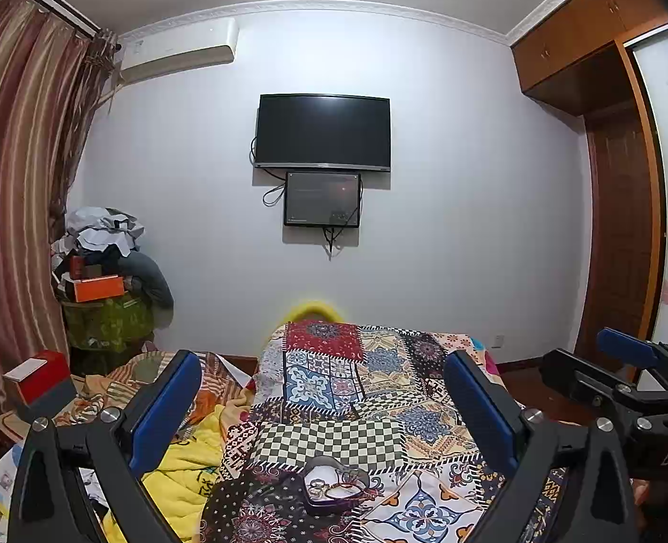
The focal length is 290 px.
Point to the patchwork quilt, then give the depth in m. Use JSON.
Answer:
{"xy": [369, 392], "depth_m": 0.719}

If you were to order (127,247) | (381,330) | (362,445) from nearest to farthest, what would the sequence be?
(362,445) → (381,330) → (127,247)

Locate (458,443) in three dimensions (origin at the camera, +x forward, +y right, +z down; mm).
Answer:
(425, 226, 307)

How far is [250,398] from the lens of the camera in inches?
28.61

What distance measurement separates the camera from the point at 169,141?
56.83 inches

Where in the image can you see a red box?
(39, 378)

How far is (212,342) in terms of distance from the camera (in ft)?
5.40

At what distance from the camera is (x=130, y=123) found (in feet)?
4.59

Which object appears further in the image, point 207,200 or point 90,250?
point 207,200

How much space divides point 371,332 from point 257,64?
1636 millimetres

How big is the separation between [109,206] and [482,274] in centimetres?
244.6

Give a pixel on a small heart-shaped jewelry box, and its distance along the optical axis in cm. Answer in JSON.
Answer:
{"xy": [334, 485], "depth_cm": 33.7}

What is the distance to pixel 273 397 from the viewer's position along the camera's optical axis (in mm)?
650

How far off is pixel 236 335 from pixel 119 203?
1152mm

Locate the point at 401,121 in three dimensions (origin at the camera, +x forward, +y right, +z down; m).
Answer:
(1.513, 0.398, -0.871)

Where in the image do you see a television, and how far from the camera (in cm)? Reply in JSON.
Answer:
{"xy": [323, 133], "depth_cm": 143.7}

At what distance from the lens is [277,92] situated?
1.45 metres

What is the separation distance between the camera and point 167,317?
1600 mm

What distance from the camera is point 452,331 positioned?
173.0cm

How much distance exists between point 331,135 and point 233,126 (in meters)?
0.57

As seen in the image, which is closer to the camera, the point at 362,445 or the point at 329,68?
the point at 362,445
